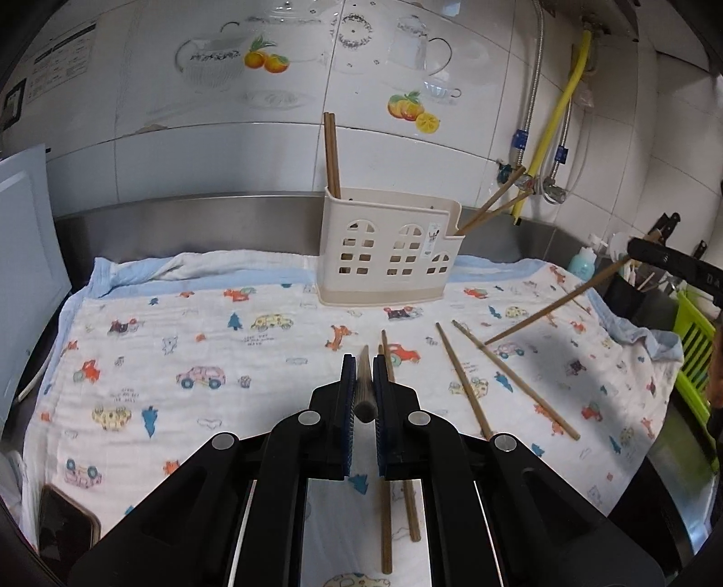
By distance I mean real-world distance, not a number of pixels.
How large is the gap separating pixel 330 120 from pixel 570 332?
1.673 feet

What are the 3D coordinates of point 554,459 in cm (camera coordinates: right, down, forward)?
(19.9, 17.3, 20.1)

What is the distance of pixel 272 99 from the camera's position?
311mm

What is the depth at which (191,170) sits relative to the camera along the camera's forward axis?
0.328 meters

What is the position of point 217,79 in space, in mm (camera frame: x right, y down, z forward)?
(-201, -296, 263)

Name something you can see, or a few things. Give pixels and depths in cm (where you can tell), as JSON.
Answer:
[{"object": "wooden chopstick", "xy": [363, 385]}, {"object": "cartoon-print cloth", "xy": [181, 362], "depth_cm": 24.2}, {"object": "cream utensil holder", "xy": [390, 253], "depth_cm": 34.2}, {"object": "dark phone", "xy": [67, 521]}, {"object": "green rack", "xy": [694, 335]}]

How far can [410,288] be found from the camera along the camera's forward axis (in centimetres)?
38.6

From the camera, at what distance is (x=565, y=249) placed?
1.920ft

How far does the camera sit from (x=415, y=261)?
36.0 centimetres

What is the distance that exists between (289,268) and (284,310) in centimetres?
9.1

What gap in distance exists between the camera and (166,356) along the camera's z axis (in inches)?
9.53

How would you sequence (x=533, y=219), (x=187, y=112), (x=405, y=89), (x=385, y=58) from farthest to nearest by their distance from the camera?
(x=533, y=219) → (x=405, y=89) → (x=385, y=58) → (x=187, y=112)

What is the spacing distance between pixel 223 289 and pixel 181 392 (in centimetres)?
17.2

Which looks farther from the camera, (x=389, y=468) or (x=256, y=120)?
(x=256, y=120)

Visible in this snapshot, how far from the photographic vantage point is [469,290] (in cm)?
46.1

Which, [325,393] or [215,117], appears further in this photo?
[215,117]

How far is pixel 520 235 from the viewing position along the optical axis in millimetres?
586

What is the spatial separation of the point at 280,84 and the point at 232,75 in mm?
73
